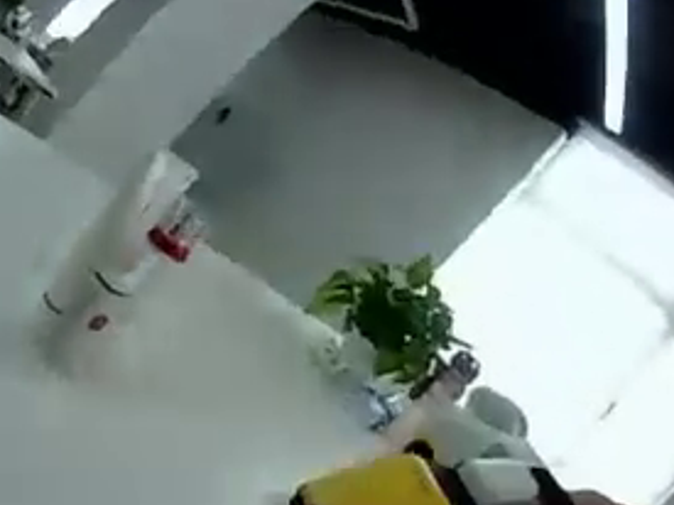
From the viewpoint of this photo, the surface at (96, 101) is 2.52 meters away.
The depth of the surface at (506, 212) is 2.83 meters.
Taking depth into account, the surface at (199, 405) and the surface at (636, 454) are 2.43 meters apart.
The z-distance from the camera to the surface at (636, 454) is 2.11 meters.
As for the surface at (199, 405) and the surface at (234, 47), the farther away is the surface at (234, 47).
